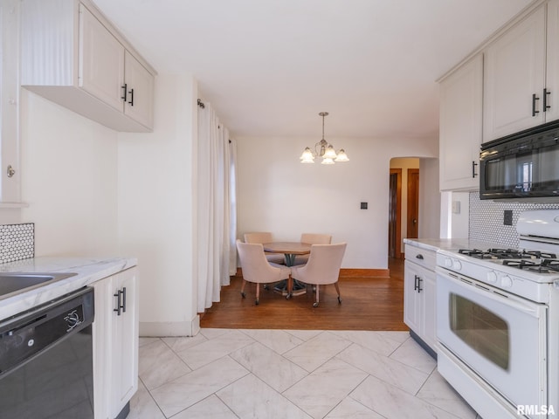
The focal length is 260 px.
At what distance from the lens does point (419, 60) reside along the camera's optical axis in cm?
212

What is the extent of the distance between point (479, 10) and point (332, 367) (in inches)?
102

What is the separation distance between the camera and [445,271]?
1.73m

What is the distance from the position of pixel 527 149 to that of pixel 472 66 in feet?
3.11

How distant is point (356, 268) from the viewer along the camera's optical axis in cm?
462

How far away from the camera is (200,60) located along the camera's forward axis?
2.16 meters

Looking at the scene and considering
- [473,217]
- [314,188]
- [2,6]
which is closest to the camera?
[2,6]

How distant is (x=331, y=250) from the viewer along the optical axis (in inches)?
120

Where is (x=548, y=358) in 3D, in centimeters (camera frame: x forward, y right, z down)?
(108, 112, 62)

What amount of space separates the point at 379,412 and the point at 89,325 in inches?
64.0

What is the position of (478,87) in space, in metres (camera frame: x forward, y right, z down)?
(1.95, 1.50, -0.92)

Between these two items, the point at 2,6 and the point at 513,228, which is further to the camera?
the point at 513,228

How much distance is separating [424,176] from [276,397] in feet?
16.5

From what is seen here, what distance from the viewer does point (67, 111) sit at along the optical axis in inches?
71.2

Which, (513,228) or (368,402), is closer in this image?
(368,402)

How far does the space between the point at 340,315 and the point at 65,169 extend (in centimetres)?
286

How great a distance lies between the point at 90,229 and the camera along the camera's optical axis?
2.04m

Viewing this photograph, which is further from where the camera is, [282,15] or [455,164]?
[455,164]

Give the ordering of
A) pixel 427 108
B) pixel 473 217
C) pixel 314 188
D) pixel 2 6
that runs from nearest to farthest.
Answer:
pixel 2 6 → pixel 473 217 → pixel 427 108 → pixel 314 188

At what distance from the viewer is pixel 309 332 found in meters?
2.53

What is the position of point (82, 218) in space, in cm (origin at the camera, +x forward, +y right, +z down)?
(196, -149, 7)

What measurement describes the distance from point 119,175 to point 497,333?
9.62 feet

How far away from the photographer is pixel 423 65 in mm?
2199
